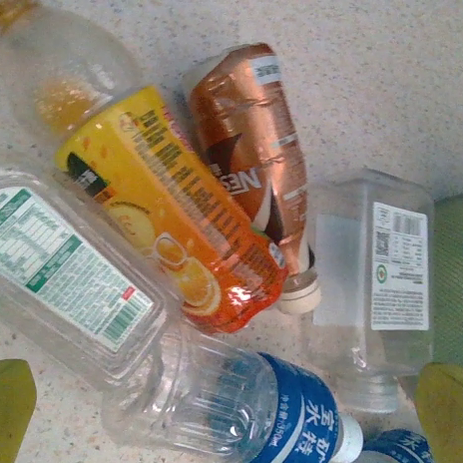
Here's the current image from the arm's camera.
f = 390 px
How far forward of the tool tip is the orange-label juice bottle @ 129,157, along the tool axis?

4.0in

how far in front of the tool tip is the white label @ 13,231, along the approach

2.5in

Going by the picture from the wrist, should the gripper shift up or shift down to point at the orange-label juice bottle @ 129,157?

up

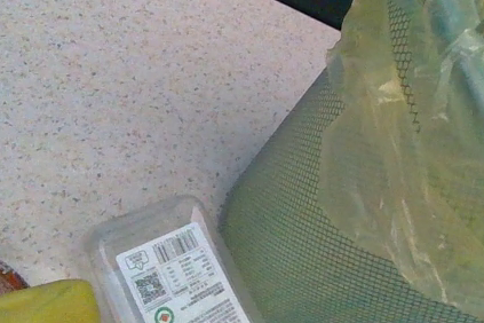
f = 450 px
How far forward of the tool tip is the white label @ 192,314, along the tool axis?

5.3in

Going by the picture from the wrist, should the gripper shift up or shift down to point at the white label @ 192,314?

down

